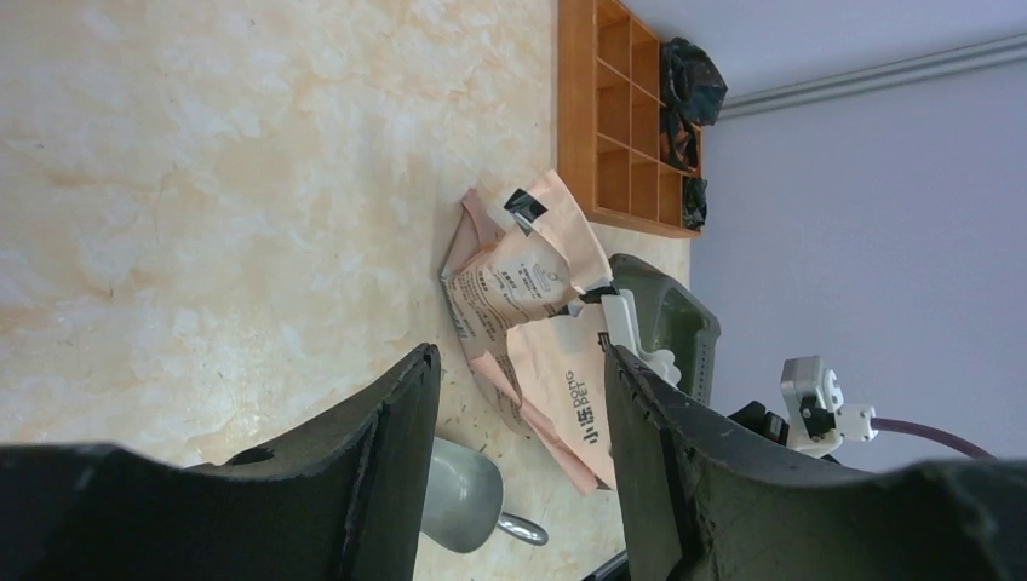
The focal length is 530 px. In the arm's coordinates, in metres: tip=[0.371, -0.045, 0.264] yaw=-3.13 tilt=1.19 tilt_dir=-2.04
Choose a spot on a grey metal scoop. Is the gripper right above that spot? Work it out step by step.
Grey metal scoop: pixel (462, 517)
Going straight down, the gripper lands at: (205, 347)
Gap right in the picture ≈ 0.215 m
Gap up in the picture ≈ -0.152 m
Picture right, in the arm's axes = (cos(yaw), sin(yaw)) = (cos(-3.13), sin(-3.13)) = (-1.000, -0.012)
Picture up, in the arm's axes = (-sin(yaw), cos(yaw)) = (0.012, -1.000)
Move = gap right × picture right + gap up × picture up = 0.215 × (-1.000, -0.012) + (-0.152) × (0.012, -1.000) = (-0.217, 0.149) m
Goal = tip + move = (0.371, -0.045) + (-0.217, 0.149) = (0.154, 0.104) m
Length of the move = √((-0.217)² + 0.149²) = 0.263 m
Lined up (within 0.02 m)? 0.263 ≥ 0.02, so no
